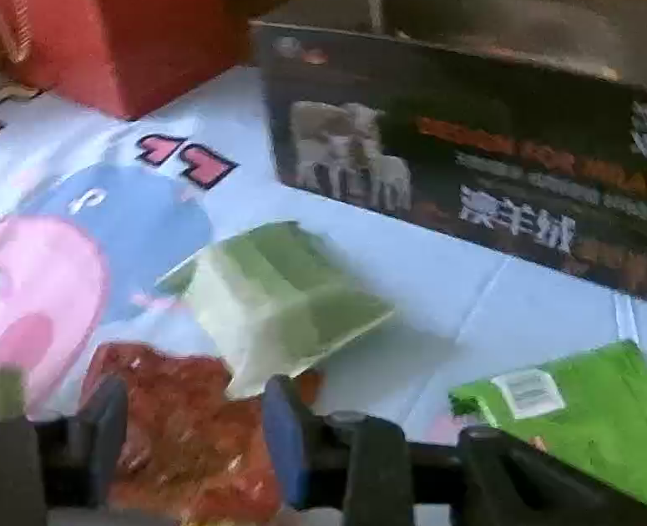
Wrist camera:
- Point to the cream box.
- not in the image
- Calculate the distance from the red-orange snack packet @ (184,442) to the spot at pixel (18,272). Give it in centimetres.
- approx. 14.2 centimetres
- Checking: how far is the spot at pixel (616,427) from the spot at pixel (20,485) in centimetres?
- approx. 15.5 centimetres
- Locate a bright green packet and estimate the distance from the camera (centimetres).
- (601,426), 16.3 centimetres
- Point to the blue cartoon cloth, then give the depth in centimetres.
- (501,292), 23.2 centimetres
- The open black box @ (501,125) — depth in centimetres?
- approx. 21.8 centimetres
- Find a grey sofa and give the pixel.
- not visible
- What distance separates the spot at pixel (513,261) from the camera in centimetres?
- approx. 24.5 centimetres
